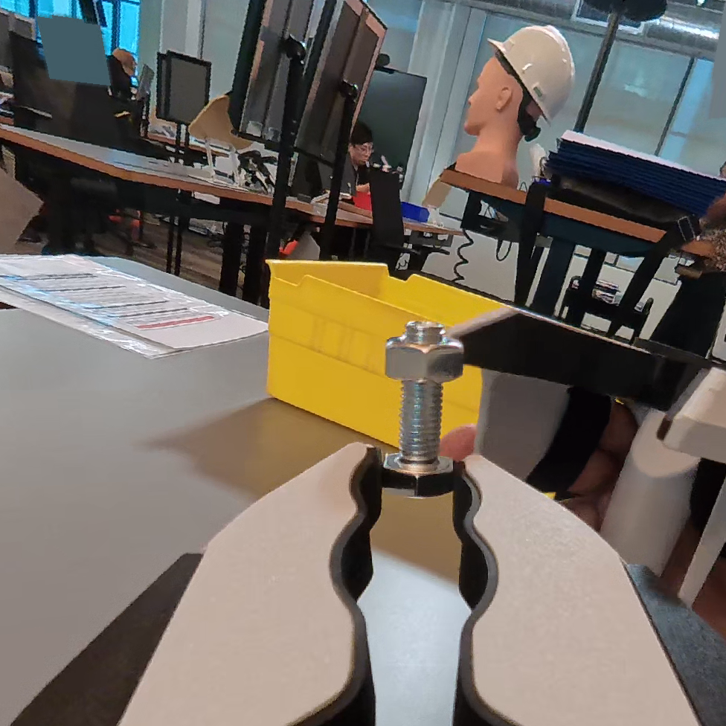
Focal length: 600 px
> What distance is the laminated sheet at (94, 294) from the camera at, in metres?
0.683 m
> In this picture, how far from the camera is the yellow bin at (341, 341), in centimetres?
45.5 cm
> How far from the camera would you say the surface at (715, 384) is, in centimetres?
11.8 cm
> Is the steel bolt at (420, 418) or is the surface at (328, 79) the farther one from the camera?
the surface at (328, 79)
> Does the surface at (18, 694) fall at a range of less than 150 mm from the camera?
no
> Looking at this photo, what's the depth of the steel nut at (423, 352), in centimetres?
12.8 cm
